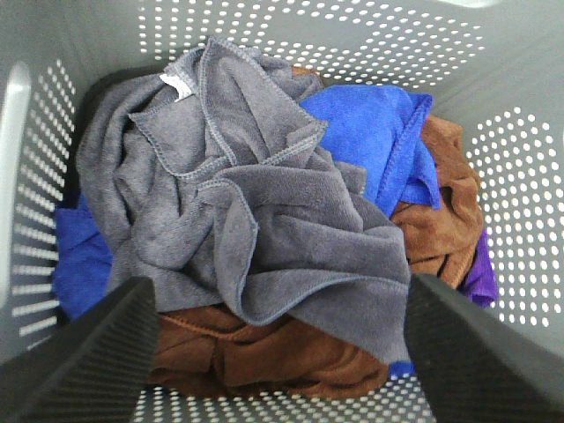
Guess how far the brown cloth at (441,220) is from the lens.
Estimated at 339 millimeters.
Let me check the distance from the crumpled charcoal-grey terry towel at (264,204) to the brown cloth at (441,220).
About 140 millimeters, straight-line.
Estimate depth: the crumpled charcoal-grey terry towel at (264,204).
308 millimeters.
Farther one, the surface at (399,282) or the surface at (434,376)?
The surface at (399,282), I'd say.
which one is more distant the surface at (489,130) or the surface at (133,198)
The surface at (489,130) is the more distant one.
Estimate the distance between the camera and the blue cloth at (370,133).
Estimated at 344 millimeters.
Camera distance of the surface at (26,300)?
Estimated at 242 millimeters.
